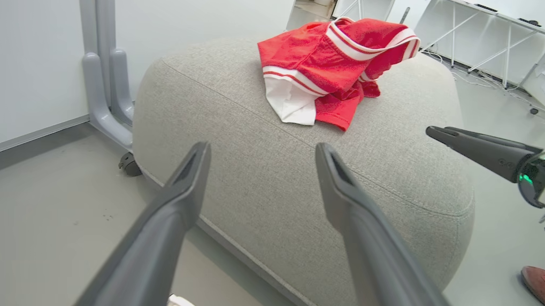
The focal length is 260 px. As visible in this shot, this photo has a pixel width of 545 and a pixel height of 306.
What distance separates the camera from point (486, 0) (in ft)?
8.169

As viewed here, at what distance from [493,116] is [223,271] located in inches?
85.28

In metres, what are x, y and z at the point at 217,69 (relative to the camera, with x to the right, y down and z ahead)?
(-0.085, -0.130, 0.394)

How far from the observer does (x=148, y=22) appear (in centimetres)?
62.8

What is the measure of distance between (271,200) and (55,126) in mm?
555

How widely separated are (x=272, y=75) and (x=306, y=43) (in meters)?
0.058

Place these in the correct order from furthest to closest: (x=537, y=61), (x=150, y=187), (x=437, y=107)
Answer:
(x=537, y=61), (x=150, y=187), (x=437, y=107)

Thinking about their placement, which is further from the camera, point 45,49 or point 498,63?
point 498,63

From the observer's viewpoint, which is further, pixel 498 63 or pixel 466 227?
pixel 498 63

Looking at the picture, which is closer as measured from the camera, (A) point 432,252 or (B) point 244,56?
(A) point 432,252

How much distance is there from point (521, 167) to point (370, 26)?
22.3 cm

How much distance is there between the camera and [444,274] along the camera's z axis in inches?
12.35

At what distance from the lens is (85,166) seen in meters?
0.588

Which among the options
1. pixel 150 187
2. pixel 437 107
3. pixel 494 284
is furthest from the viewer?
pixel 494 284

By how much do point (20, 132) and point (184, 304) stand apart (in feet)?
1.708

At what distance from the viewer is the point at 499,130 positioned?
164.2 cm

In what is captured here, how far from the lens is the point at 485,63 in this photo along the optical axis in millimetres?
2755

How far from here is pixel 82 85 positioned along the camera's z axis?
0.565m

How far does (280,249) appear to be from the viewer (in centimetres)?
37.2

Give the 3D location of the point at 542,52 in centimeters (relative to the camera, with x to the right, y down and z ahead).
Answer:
(263.0, -97.8, 249.8)

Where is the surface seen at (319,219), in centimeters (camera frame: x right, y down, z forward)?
(5.6, 7.9, 32.4)

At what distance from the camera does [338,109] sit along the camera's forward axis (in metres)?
0.345

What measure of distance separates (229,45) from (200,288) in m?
0.439
